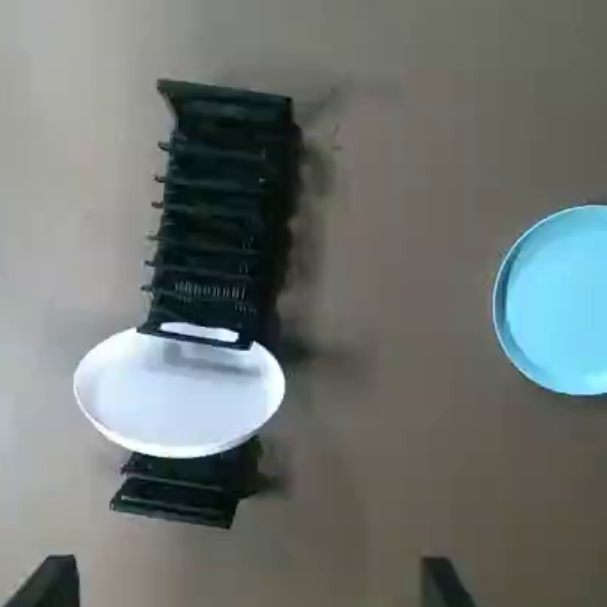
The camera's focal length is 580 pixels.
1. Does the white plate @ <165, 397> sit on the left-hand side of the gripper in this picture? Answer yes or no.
Yes
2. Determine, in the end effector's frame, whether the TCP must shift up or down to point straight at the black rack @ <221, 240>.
up
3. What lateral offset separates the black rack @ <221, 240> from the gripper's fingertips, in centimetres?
left by 5.5
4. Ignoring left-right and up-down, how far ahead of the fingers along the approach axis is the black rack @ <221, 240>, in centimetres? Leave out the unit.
42.0
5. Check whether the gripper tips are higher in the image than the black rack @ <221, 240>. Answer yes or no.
No
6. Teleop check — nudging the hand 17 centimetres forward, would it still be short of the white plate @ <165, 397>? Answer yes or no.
Yes
